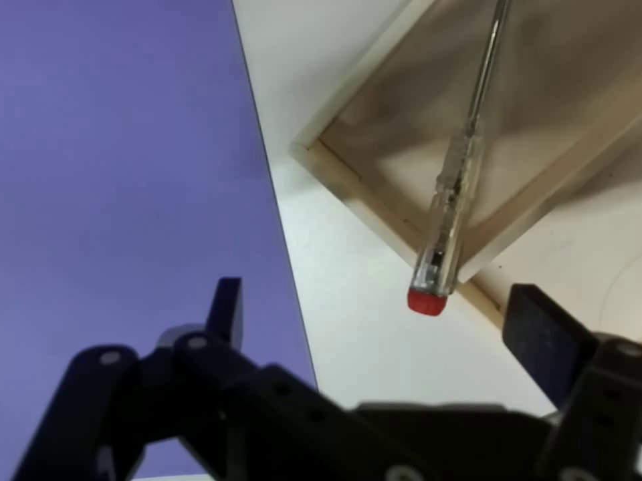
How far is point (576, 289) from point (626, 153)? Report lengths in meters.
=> Just about 0.062 metres.
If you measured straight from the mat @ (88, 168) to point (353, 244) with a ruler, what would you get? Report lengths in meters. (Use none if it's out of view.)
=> Looks like 0.138 metres.
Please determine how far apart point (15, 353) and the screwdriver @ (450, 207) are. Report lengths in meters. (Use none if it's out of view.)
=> ~0.261 metres
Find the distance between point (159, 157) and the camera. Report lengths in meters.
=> Around 0.233 metres.
